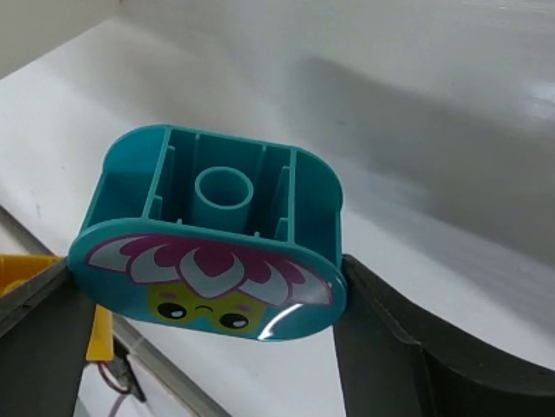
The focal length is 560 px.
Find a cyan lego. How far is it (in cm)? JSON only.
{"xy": [215, 232], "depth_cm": 11.2}
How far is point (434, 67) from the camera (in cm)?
12.4
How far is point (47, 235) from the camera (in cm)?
53.4
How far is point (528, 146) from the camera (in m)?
0.12
